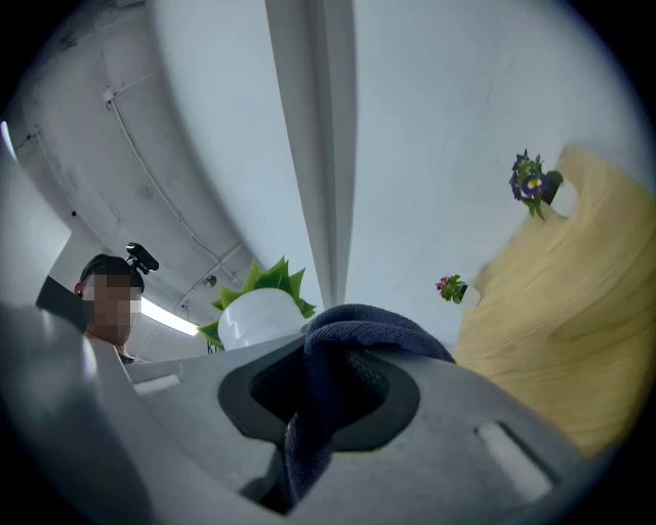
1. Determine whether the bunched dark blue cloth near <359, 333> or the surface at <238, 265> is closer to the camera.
the bunched dark blue cloth near <359, 333>
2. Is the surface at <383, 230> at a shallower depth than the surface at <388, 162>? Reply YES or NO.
NO
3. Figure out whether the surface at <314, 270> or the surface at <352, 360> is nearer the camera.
the surface at <352, 360>
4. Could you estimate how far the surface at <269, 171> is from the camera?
0.60 metres
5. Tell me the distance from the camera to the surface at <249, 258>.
2.52 metres
